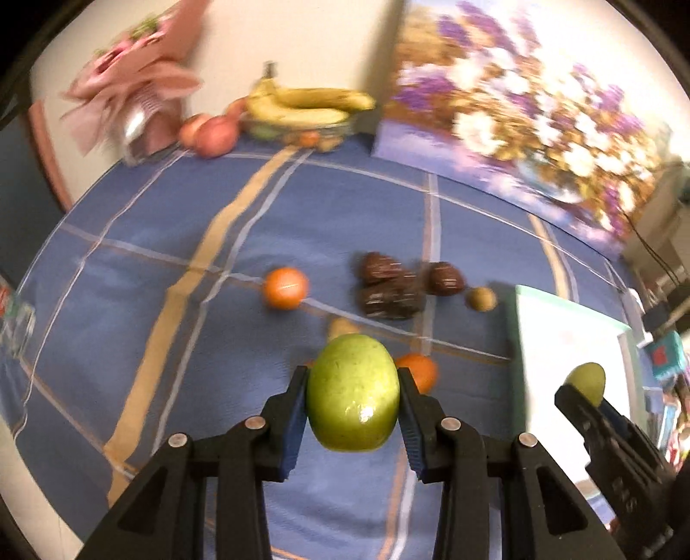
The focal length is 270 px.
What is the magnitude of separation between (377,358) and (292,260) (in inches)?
6.85

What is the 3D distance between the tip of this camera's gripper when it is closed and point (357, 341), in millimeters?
30

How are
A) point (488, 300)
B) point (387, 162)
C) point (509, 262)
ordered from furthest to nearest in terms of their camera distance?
point (387, 162) > point (509, 262) > point (488, 300)

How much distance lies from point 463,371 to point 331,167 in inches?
12.31

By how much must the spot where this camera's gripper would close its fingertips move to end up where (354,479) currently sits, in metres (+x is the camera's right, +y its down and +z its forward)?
(0.004, 0.093, 0.030)

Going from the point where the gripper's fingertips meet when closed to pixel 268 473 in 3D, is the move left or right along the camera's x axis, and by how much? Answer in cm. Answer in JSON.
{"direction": "left", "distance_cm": 2.3}

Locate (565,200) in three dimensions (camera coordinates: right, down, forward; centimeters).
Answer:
(39.2, -18.6, 33.2)

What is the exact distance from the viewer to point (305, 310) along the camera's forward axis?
226mm

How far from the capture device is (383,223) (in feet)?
0.953

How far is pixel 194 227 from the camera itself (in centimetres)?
25.9

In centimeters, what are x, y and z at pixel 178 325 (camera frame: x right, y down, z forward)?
(-15.2, 2.0, 20.0)

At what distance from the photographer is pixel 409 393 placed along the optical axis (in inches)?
3.74

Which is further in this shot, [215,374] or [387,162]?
[387,162]

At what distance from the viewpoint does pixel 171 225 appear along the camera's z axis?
25.7cm

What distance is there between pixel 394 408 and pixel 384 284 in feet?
0.452

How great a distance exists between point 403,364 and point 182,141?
0.491 metres

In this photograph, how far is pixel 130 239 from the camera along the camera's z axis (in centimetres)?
24.1

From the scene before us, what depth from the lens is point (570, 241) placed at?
36.1 centimetres

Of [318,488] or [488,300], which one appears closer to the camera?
[318,488]

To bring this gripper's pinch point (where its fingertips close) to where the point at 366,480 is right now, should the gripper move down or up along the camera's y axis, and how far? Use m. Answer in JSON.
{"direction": "down", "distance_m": 0.094}

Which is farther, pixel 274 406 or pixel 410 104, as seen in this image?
pixel 410 104

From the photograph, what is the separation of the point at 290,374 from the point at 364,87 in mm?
468

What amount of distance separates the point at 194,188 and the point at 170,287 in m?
0.170

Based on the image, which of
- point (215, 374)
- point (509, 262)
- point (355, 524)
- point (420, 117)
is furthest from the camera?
point (420, 117)

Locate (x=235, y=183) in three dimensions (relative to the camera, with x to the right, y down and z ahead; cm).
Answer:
(-15.2, -16.1, 30.5)

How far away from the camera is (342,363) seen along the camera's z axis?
0.325ft

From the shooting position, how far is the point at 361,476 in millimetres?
162
